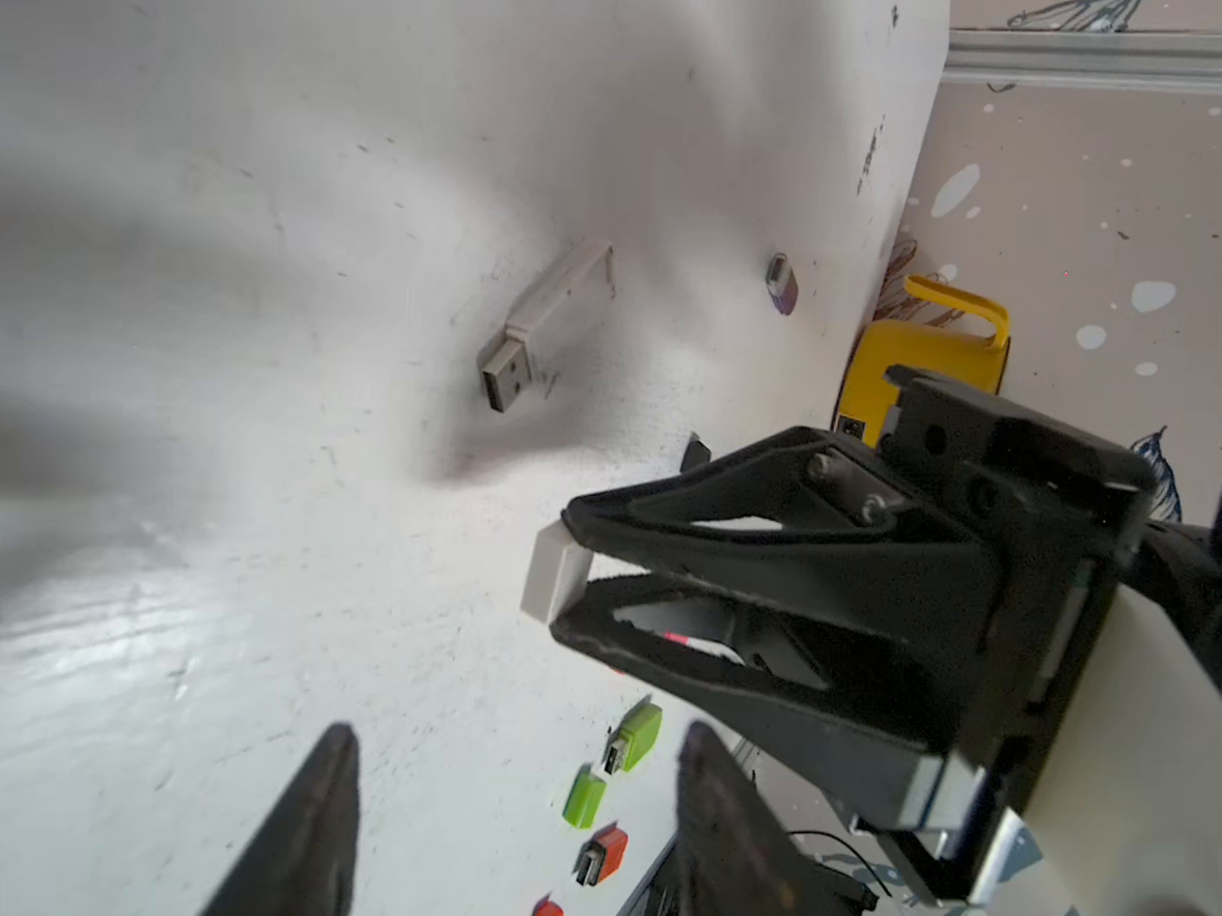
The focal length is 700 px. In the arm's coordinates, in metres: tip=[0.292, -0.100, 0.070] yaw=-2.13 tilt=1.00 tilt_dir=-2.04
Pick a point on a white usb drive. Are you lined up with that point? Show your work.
White usb drive: pixel (548, 322)
Going straight down, the gripper lands at: (253, 594)
Gap right in the picture ≈ 0.083 m
Gap up in the picture ≈ 0.025 m
Picture right, in the arm's axes = (cos(yaw), sin(yaw)) = (cos(-2.13), sin(-2.13)) = (-0.531, -0.848)
Picture up, in the arm's axes = (-sin(yaw), cos(yaw)) = (0.848, -0.531)
Move = gap right × picture right + gap up × picture up = 0.083 × (-0.531, -0.848) + 0.025 × (0.848, -0.531) = (-0.023, -0.084) m
New position = tip + move = (0.292, -0.100) + (-0.023, -0.084) = (0.269, -0.184) m
Distance to move = √((-0.023)² + (-0.084)²) = 0.087 m
Lined up (within 0.02 m)? 0.087 ≥ 0.02, so no
